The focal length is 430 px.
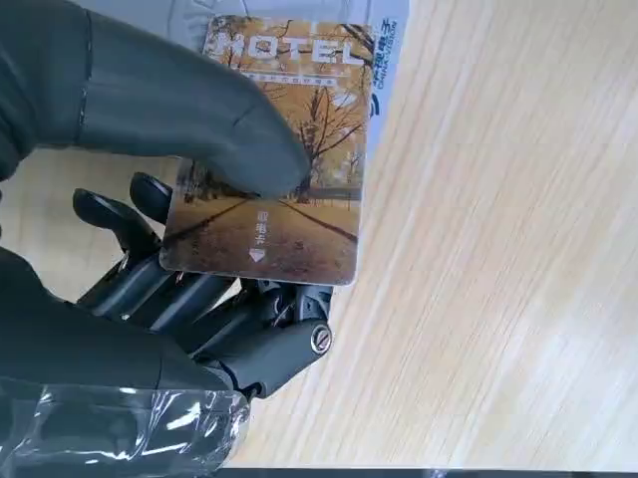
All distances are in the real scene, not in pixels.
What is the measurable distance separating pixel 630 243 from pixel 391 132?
0.646 ft

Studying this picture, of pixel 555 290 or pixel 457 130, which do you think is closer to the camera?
pixel 457 130

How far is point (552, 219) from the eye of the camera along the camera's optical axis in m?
0.256

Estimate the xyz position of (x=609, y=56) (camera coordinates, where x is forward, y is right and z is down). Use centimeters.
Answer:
(23.3, 15.2, -9.6)

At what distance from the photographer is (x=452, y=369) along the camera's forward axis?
0.876 feet

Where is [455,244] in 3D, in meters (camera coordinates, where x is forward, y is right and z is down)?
(0.236, 0.073, 0.003)

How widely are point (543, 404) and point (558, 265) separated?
11.1cm

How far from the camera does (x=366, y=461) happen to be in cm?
26.7

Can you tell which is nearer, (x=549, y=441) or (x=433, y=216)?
(x=433, y=216)

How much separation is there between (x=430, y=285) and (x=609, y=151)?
0.432 feet

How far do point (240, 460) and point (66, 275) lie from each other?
13.5cm

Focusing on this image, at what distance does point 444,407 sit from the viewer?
276 millimetres

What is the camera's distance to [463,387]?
0.906 feet

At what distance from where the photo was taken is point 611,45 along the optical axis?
231mm

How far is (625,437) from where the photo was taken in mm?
360

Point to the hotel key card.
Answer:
[311, 229]

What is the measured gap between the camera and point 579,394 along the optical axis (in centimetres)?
32.2
